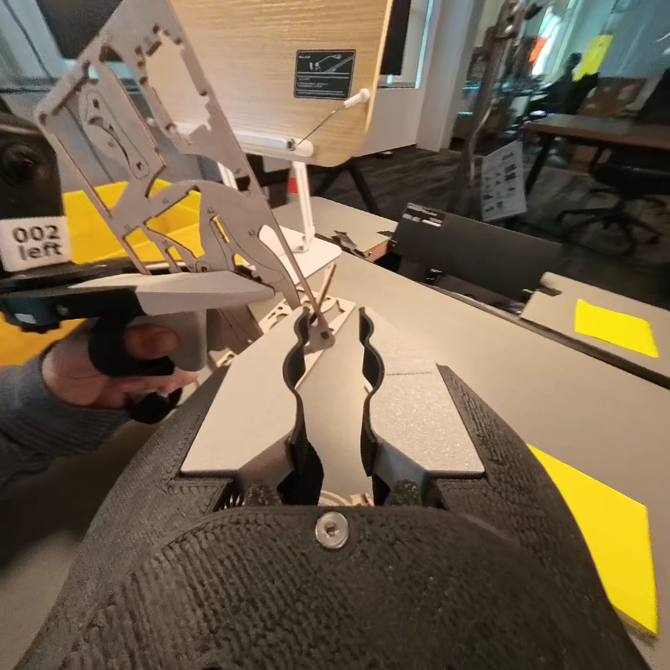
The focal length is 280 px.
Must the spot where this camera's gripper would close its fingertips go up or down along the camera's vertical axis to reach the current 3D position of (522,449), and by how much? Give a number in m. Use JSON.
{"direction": "down", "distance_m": 0.041}

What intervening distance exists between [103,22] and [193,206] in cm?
97.3

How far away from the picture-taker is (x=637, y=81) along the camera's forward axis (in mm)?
3722

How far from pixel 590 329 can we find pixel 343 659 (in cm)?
45.1

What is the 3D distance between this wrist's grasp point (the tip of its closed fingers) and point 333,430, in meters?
0.13

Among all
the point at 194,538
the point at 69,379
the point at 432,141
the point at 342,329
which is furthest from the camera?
the point at 432,141

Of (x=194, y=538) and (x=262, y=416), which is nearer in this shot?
(x=194, y=538)

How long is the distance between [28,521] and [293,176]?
1.43m

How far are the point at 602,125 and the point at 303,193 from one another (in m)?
2.33

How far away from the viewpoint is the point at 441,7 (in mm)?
3631

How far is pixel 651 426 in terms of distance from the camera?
0.26m

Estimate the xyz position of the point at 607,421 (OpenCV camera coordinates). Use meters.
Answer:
(0.249, 0.079, 0.257)

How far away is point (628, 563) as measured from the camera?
176mm

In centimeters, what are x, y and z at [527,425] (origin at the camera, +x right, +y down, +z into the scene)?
(17.3, 8.1, 25.3)

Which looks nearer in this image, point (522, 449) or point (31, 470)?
point (522, 449)

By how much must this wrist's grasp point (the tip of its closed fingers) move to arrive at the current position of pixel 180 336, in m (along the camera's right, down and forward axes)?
(-0.087, 0.015, 0.006)

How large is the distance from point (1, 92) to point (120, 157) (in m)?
2.62

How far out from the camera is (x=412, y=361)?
0.316ft

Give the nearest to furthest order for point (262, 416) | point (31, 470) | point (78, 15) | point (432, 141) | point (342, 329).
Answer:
1. point (262, 416)
2. point (31, 470)
3. point (342, 329)
4. point (78, 15)
5. point (432, 141)

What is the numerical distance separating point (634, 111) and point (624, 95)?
0.26 metres

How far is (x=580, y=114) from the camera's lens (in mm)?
4163

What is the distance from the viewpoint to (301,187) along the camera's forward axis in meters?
0.39

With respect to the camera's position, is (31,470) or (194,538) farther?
(31,470)

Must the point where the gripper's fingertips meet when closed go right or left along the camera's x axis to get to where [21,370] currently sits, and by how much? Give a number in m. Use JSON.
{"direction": "left", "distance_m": 0.189}

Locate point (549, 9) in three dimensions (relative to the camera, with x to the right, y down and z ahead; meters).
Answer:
(2.909, -4.426, 3.820)

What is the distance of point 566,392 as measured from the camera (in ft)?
0.92

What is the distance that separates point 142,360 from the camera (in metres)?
0.16
